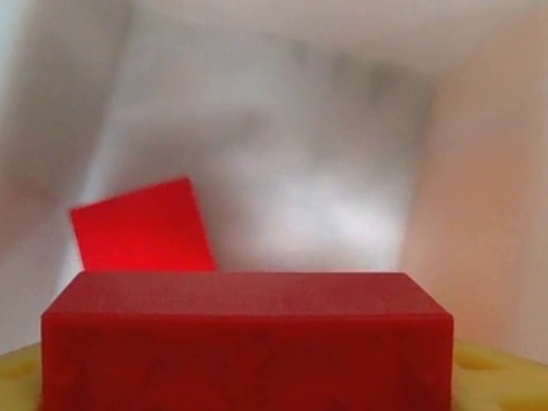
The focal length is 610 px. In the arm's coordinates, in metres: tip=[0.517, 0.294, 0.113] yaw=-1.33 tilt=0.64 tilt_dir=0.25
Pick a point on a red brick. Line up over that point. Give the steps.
Red brick: at (246, 383)
Where the gripper would land: (242, 365)
Gap right in the picture ~ 0.000 m
Gap up in the picture ~ 0.002 m
Picture right, in the arm's axes = (cos(yaw), sin(yaw)) = (cos(-1.33), sin(-1.33)) = (0.238, -0.971)
Picture up, in the arm's axes = (-sin(yaw), cos(yaw)) = (0.971, 0.238)
Move = gap right * picture right + gap up * picture up = 0.000 * (0.238, -0.971) + 0.002 * (0.971, 0.238) = (0.002, 0.000) m
Target = tip + move = (0.517, 0.294) + (0.002, 0.000) = (0.519, 0.294) m
Length of the move = sqrt(0.002**2 + 0.000**2) = 0.002 m
Lined up before the move (within 0.02 m)? 0.002 < 0.02, so yes
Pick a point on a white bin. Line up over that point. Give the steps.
White bin: at (511, 150)
Where the gripper would land: (242, 365)
Gap right in the picture ~ 0.059 m
Gap up in the picture ~ 0.037 m
Picture right, in the arm's axes = (cos(yaw), sin(yaw)) = (cos(-1.33), sin(-1.33)) = (0.238, -0.971)
Picture up, in the arm's axes = (-sin(yaw), cos(yaw)) = (0.971, 0.238)
Move = gap right * picture right + gap up * picture up = 0.059 * (0.238, -0.971) + 0.037 * (0.971, 0.238) = (0.050, -0.048) m
Target = tip + move = (0.517, 0.294) + (0.050, -0.048) = (0.567, 0.246) m
Length of the move = sqrt(0.050**2 + (-0.048)**2) = 0.069 m
Lined up before the move (within 0.02 m)? 0.069 >= 0.02, so no
